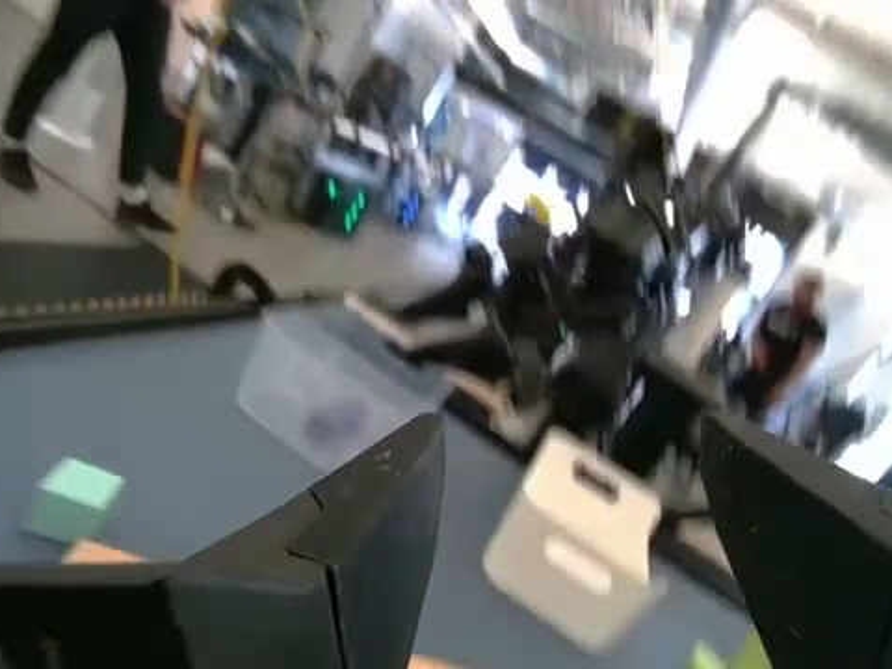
width (the teal cube) (centimetres) = 3.3
range to the teal cube (centimetres) = 30.7
